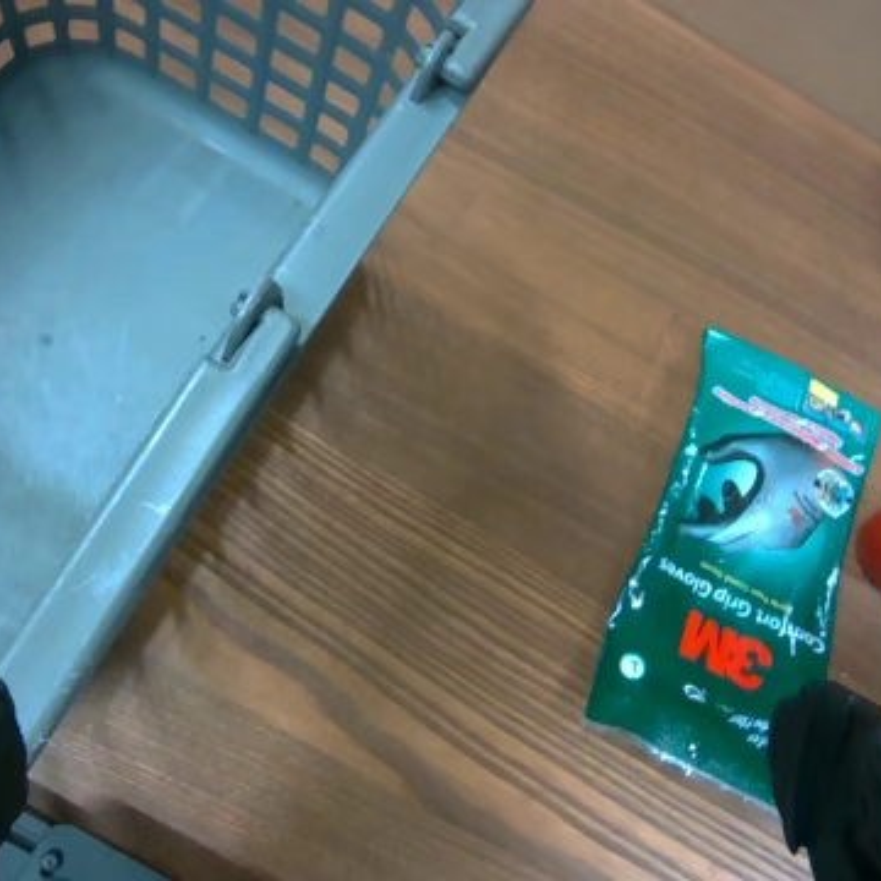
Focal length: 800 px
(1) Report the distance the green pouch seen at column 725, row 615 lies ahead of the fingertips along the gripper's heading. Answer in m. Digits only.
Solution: 0.309
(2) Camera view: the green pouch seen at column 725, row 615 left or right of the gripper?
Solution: right
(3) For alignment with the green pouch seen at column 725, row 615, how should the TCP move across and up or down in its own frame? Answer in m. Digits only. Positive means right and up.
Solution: 0.189, -0.229
